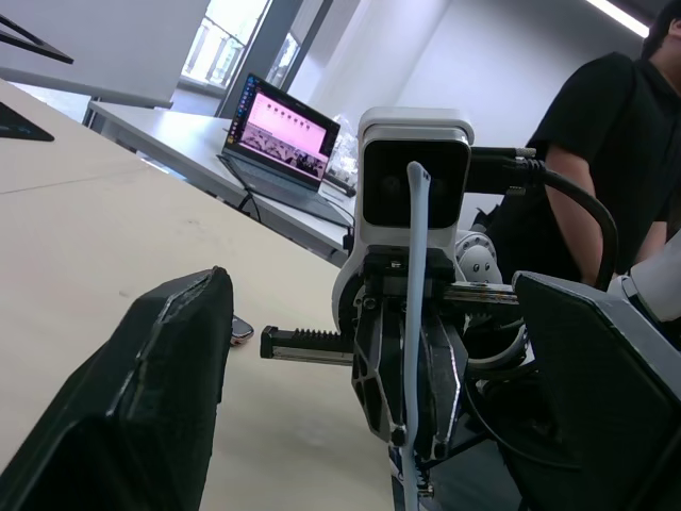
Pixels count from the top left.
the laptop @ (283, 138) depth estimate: 131 cm
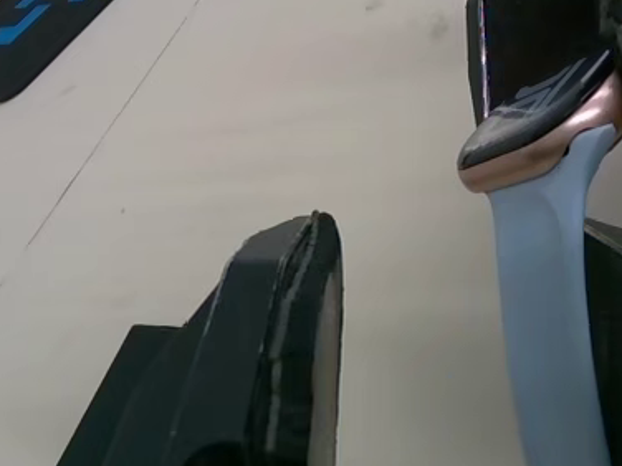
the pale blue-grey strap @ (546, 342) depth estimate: 8 cm
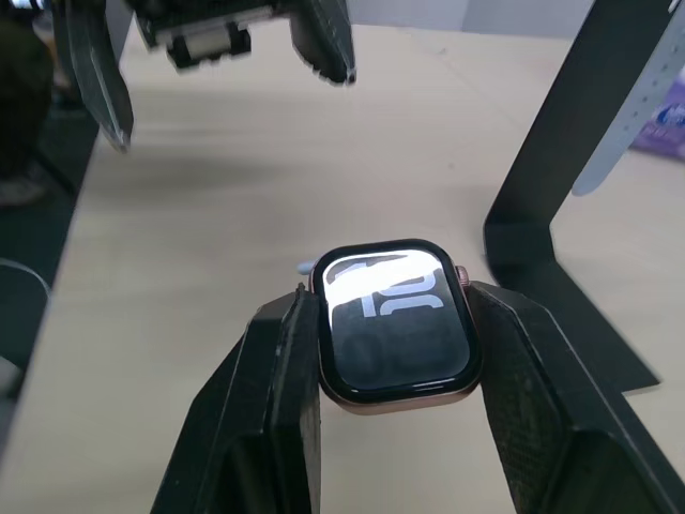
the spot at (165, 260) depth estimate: 23 cm
